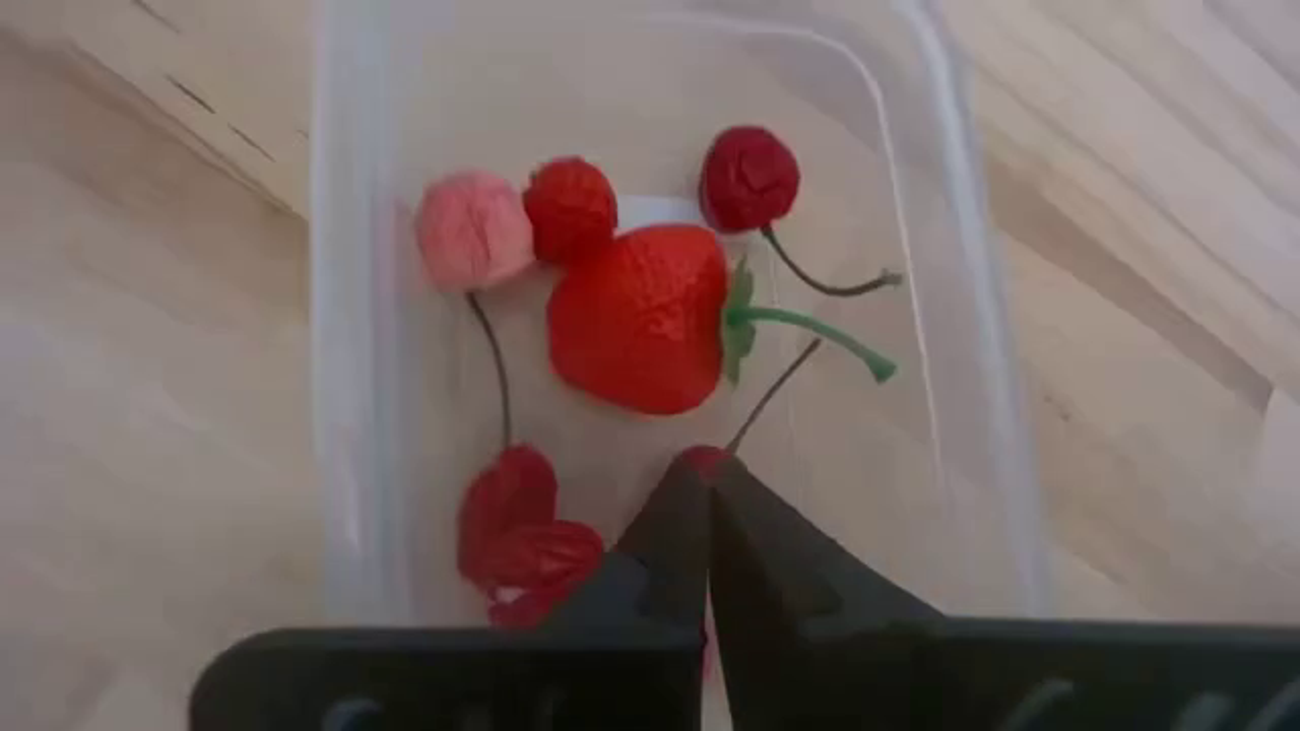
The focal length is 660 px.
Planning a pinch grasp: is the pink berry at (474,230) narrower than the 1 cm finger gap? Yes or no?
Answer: no
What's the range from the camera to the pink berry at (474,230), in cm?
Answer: Its depth is about 13.7 cm.
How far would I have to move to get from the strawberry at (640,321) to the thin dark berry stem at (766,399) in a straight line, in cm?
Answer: 5.5 cm
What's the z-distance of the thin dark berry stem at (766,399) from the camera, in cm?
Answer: It's roughly 17.4 cm from the lens.
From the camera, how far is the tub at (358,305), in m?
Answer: Approximately 0.152 m.
